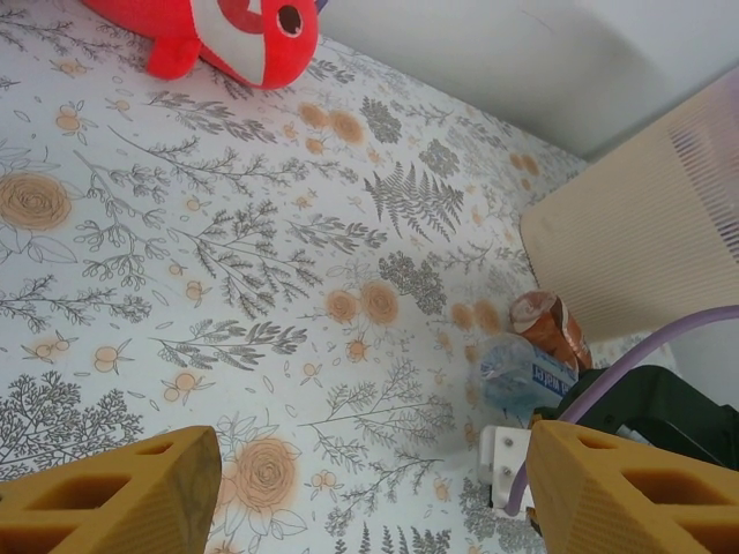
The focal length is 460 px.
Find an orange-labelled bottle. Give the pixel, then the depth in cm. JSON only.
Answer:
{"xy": [552, 327], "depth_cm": 46.0}

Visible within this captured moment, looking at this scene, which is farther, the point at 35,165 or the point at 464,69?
the point at 464,69

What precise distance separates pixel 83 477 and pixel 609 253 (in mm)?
540

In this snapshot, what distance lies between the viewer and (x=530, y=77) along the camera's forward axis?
70.6 centimetres

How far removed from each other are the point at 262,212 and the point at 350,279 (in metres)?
0.094

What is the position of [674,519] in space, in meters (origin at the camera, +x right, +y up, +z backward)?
(0.039, -0.031, -0.057)

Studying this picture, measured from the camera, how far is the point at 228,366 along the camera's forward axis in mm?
305

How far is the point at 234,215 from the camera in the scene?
354mm

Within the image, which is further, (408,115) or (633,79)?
(633,79)

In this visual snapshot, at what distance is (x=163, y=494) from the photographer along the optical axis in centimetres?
7.1

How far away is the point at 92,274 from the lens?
0.910 ft

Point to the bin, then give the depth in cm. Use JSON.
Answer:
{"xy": [647, 242], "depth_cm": 47.2}

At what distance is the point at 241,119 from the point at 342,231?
0.429 feet

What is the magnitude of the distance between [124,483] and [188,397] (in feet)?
0.751

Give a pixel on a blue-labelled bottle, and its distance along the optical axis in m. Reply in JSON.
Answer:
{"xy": [525, 372], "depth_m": 0.402}

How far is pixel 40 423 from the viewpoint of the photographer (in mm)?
235

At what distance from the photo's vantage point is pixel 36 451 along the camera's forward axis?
23.0 cm

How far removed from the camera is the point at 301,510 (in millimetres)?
296

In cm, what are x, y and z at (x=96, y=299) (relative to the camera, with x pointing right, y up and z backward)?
(-16.2, -1.4, -27.3)

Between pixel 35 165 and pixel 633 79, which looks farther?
pixel 633 79
